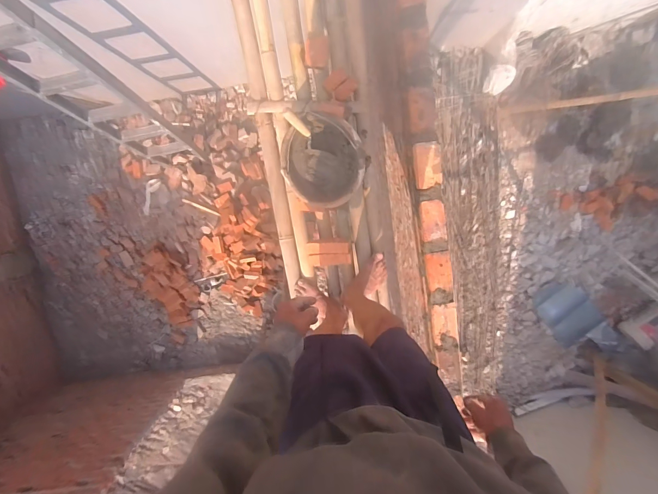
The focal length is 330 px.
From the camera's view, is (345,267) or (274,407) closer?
(274,407)

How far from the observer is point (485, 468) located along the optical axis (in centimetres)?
32.5

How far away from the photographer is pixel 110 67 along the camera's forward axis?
7.016 ft

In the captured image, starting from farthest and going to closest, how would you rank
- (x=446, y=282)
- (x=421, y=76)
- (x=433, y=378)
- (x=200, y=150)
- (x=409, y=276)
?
(x=200, y=150) > (x=409, y=276) > (x=446, y=282) > (x=421, y=76) > (x=433, y=378)

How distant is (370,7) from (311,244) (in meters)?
1.036

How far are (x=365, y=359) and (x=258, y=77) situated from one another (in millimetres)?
983

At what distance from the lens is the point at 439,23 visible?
223.2cm

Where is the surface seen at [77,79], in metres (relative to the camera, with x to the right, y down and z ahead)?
(-1.203, -0.800, 1.583)

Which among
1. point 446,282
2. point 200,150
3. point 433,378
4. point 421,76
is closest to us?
point 433,378

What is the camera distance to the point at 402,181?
142.3cm

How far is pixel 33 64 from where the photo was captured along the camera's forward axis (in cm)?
189.2

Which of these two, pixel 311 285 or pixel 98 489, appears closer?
pixel 311 285

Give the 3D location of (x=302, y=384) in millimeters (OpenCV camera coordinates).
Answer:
(-54, 281, 678)

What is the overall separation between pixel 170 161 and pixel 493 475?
2.825 metres

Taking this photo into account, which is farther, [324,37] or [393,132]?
[393,132]

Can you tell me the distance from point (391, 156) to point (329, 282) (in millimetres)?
647

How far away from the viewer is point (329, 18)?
1.094 metres

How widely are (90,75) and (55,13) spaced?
391 mm

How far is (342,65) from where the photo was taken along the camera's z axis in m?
1.128

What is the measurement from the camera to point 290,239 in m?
1.278

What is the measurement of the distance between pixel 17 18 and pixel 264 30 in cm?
87.9

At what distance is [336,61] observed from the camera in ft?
3.704

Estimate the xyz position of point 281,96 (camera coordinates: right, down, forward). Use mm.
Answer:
(-165, -527, 1164)
